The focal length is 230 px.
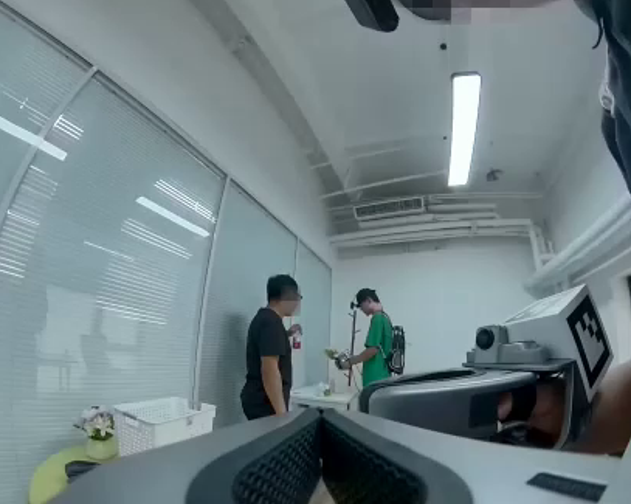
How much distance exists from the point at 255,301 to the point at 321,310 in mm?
1389

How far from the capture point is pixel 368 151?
9.251ft

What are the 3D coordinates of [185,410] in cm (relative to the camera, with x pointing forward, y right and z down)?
(83.6, -60.8, 69.9)

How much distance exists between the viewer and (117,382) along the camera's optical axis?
776 millimetres

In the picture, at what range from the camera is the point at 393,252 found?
11.299 feet

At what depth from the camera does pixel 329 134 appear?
8.356 ft

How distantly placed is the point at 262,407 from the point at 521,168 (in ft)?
12.307

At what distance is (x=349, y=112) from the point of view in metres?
2.390

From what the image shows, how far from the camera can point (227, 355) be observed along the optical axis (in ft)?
4.693

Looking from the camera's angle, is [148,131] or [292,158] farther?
[292,158]

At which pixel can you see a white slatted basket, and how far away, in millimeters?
[163,424], 552 millimeters

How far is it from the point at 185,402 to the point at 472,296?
11.004 feet

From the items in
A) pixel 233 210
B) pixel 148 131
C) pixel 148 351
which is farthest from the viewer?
pixel 233 210

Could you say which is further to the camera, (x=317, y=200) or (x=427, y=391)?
(x=317, y=200)

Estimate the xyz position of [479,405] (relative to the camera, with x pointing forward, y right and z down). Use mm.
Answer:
(83, 80, 71)

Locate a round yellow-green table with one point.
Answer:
[48, 479]

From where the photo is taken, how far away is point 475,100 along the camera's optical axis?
1.406 metres

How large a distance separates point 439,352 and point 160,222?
3251 millimetres

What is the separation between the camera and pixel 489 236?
9.797ft
